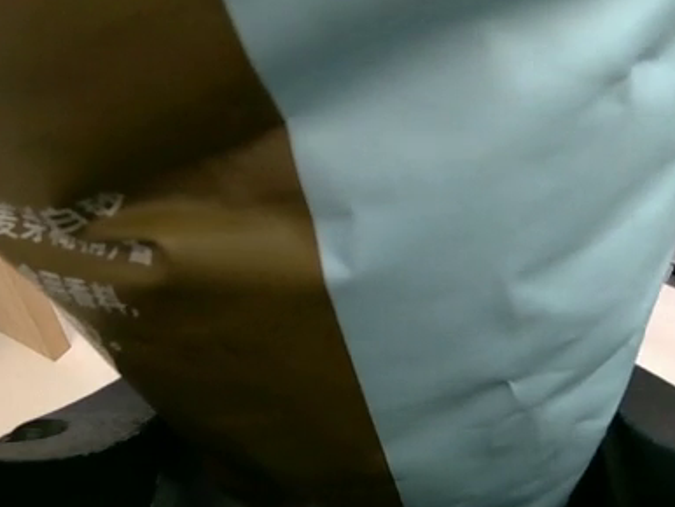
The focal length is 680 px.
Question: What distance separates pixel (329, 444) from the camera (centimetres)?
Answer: 7.0

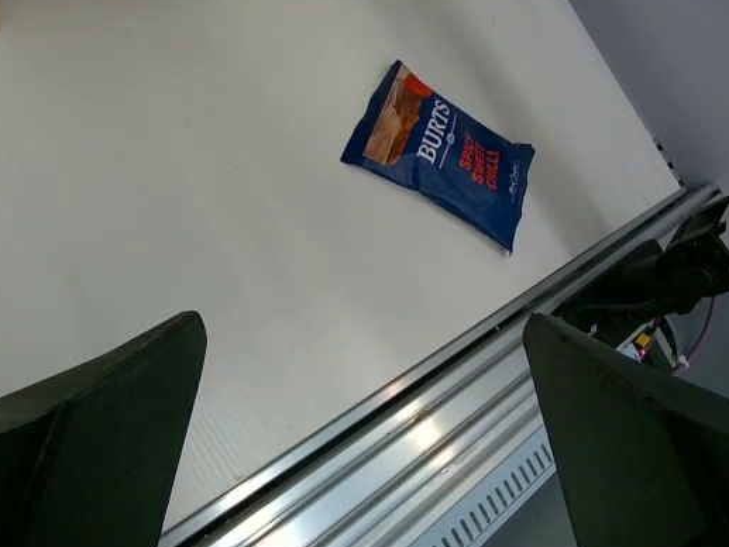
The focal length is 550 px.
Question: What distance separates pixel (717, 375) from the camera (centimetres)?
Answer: 65.4

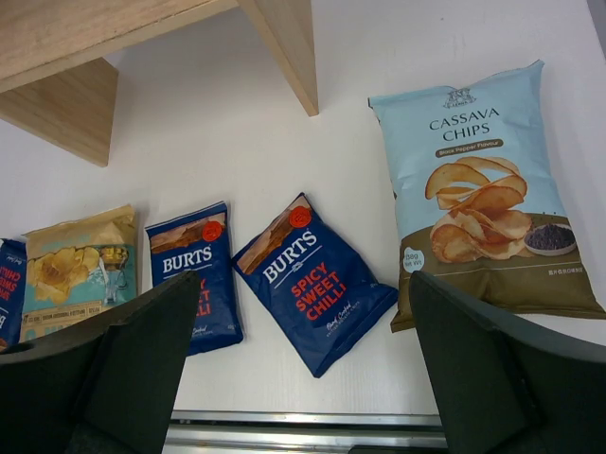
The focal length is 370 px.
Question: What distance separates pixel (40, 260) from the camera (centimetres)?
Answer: 53.7

